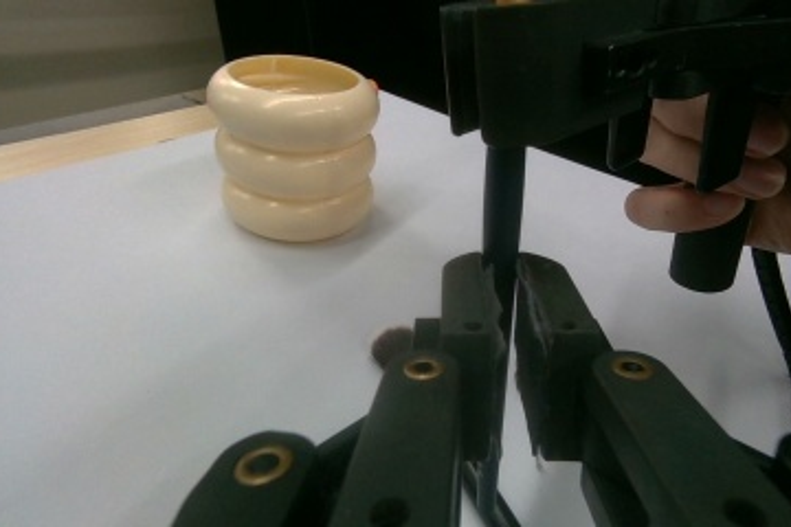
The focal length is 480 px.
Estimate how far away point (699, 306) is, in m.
0.340
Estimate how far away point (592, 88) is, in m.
0.089
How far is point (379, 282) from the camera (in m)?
0.304
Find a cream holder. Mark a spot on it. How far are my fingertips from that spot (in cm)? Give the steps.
Where the fingertips would meet: at (495, 295), depth ~ 11.4 cm
Cream holder: at (295, 104), depth ~ 26.6 cm
Ahead = object depth - fingertip depth = 26.6 - 11.4 = 15.2 cm
Right of the fingertips ~ -9.9 cm
Down from the fingertips ~ -9.7 cm
Straight-line distance = sqrt(ahead**2 + right**2 + down**2) = sqrt(15.2**2 + (-9.9)**2 + (-9.7)**2) = 20.6 cm
